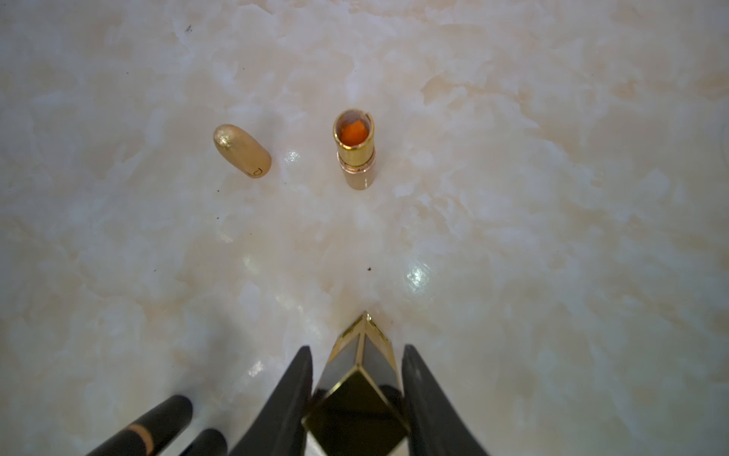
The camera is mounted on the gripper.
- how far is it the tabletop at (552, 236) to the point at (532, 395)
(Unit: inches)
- 3.2 in
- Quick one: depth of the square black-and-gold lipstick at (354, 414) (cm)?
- 7.3 cm
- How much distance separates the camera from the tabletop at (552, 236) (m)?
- 0.145 m
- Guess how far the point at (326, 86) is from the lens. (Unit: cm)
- 16.7 cm
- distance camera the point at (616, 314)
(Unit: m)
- 0.138 m
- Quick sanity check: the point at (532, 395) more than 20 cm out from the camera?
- no
